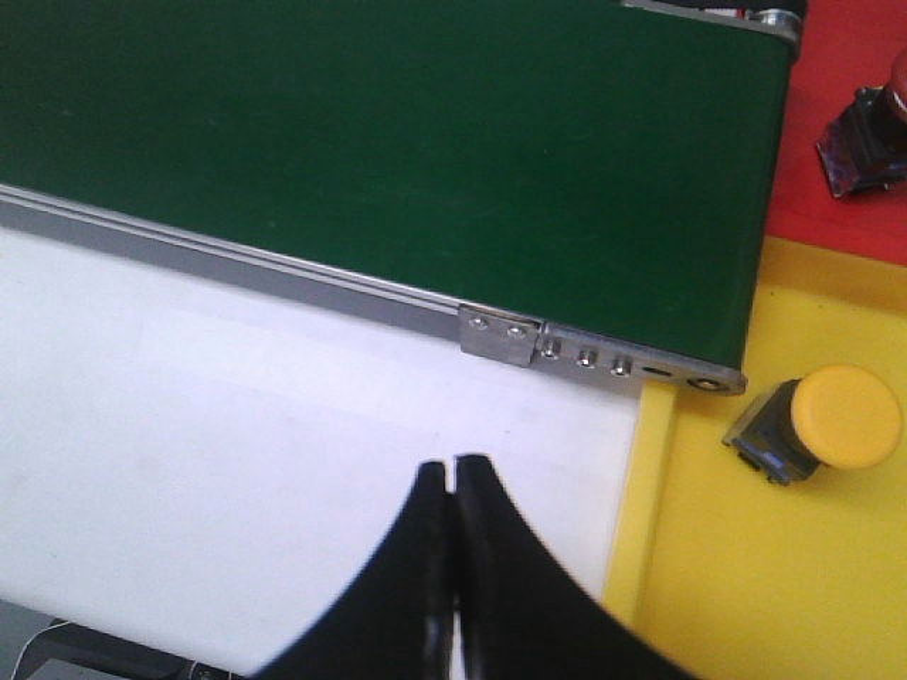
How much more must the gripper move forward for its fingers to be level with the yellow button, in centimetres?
Roughly 12.9 cm.
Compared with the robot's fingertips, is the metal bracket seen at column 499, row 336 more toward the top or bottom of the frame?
Top.
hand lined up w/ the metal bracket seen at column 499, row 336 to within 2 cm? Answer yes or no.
No.
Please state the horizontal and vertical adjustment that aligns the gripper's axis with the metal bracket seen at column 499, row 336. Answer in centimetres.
Right by 1.7 cm, then down by 3.7 cm.
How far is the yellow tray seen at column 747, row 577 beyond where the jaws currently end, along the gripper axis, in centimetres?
Roughly 15.1 cm.
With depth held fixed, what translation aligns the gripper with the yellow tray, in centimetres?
Right by 12.6 cm, then down by 14.0 cm.
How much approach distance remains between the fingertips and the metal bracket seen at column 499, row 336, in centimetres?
Roughly 17.5 cm.
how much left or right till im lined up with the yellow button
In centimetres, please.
Right by 13.8 cm.
